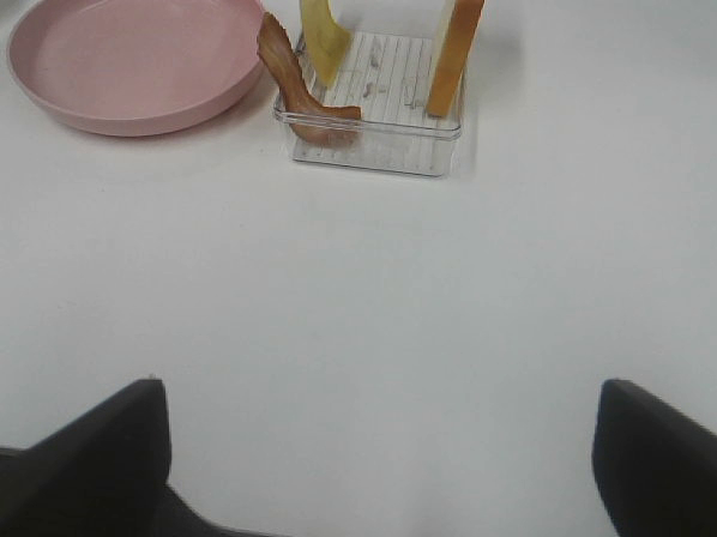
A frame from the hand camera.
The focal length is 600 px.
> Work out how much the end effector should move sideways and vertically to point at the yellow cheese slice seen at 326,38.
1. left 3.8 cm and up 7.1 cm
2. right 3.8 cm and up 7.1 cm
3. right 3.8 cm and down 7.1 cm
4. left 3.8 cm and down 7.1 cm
1
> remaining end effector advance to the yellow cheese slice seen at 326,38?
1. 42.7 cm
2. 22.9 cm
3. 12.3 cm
1
